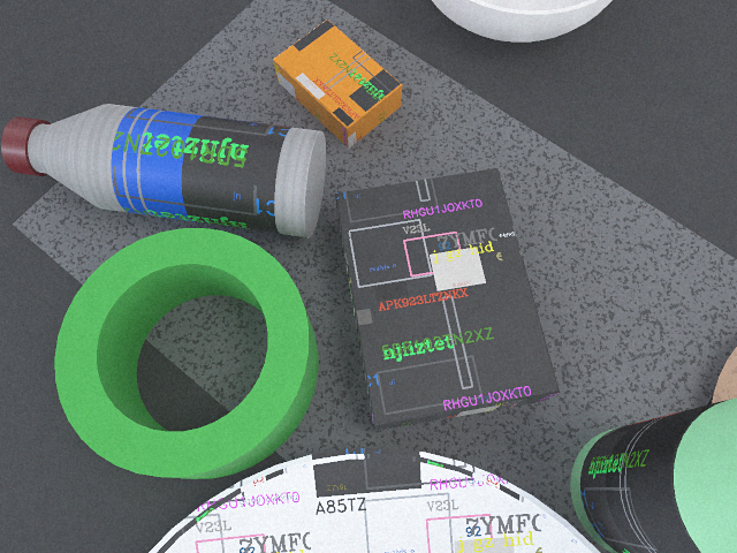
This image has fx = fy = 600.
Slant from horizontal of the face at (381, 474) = 35°
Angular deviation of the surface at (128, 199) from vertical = 16°
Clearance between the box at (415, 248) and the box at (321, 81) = 4.3 centimeters
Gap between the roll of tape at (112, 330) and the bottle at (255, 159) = 1.3 centimeters
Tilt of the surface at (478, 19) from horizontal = 81°
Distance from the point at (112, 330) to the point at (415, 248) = 14.9 centimeters
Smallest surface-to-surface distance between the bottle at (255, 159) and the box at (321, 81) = 1.6 centimeters
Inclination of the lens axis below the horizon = 71°
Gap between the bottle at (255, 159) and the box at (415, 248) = 1.1 centimeters
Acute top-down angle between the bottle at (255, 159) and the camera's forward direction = 80°
